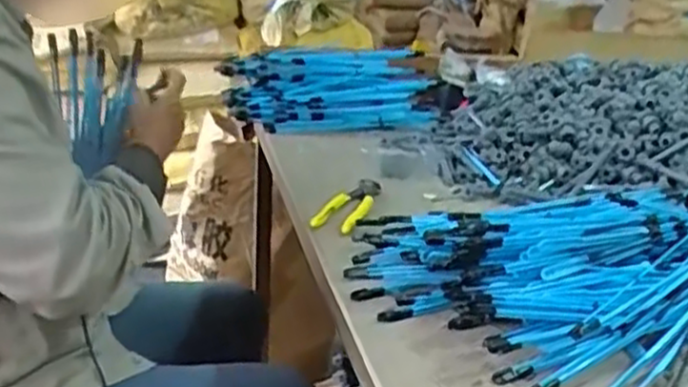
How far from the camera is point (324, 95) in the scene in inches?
47.90

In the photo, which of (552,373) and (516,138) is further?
(516,138)

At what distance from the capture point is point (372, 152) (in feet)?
3.68

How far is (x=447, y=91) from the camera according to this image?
1324 millimetres

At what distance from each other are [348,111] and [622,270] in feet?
2.03

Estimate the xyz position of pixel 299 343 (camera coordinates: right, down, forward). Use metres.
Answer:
(-0.105, 0.356, 1.800)

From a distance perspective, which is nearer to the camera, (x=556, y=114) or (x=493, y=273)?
(x=493, y=273)

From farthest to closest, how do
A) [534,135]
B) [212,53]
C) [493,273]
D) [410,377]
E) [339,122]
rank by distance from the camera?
[212,53] → [339,122] → [534,135] → [493,273] → [410,377]

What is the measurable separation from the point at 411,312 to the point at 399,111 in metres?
0.61

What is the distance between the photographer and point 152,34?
82.37 inches

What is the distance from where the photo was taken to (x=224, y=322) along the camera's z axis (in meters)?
1.12

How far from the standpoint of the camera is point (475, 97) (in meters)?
1.28

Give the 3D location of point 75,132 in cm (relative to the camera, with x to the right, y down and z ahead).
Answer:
(-35.1, -7.9, 99.9)

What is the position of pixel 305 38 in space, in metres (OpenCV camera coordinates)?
(-0.112, -0.451, 2.207)

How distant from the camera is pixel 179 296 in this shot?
109.2 cm

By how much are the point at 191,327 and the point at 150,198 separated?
0.40 metres

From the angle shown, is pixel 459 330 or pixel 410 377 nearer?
pixel 410 377

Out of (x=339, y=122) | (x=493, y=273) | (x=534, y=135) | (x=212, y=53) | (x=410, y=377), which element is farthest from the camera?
(x=212, y=53)

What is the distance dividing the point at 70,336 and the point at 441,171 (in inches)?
20.44

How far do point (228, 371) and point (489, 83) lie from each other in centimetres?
68.7

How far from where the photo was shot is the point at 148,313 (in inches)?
41.92

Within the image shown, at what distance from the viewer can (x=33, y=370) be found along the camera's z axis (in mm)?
796

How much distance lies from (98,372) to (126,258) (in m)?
0.21
